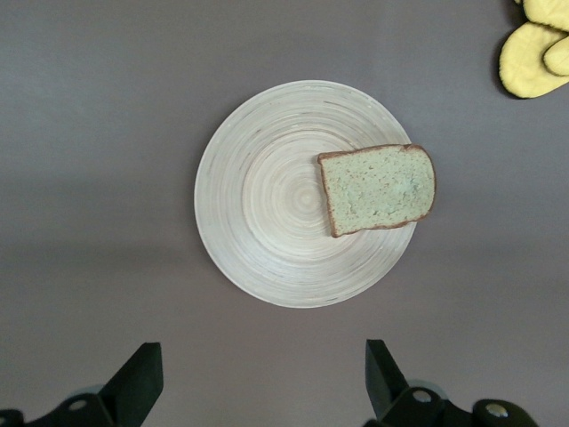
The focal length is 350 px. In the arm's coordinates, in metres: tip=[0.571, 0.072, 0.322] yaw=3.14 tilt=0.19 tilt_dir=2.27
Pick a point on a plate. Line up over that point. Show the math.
Plate: at (261, 217)
Spot straight below the gripper: (251, 211)
Offset right in the picture: about 0.014 m
Offset up in the picture: about -0.010 m
Picture right, in the arm's axes = (cos(yaw), sin(yaw)) = (cos(3.14), sin(3.14)) = (-1.000, 0.002)
Picture up, in the arm's axes = (-sin(yaw), cos(yaw)) = (-0.002, -1.000)
Move = offset right * picture right + offset up * picture up = 0.014 * (-1.000, 0.002) + (-0.010) * (-0.002, -1.000) = (-0.014, 0.010) m
New position = tip + move = (0.571, 0.072) + (-0.014, 0.010) = (0.557, 0.082) m
Distance to move = sqrt((-0.014)^2 + 0.010^2) = 0.017 m
Lined up already (within 0.02 m)? 0.017 < 0.02, so yes
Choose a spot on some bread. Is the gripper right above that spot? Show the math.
Bread: at (378, 187)
Spot straight below the gripper: (251, 211)
Offset right in the picture: about 0.166 m
Offset up in the picture: about 0.031 m
Picture right, in the arm's axes = (cos(yaw), sin(yaw)) = (cos(3.14), sin(3.14)) = (-1.000, 0.002)
Picture up, in the arm's axes = (-sin(yaw), cos(yaw)) = (-0.002, -1.000)
Move = offset right * picture right + offset up * picture up = 0.166 * (-1.000, 0.002) + 0.031 * (-0.002, -1.000) = (-0.166, -0.031) m
New position = tip + move = (0.571, 0.072) + (-0.166, -0.031) = (0.405, 0.041) m
Distance to move = sqrt((-0.166)^2 + (-0.031)^2) = 0.169 m
Lined up (within 0.02 m)? 0.169 >= 0.02, so no
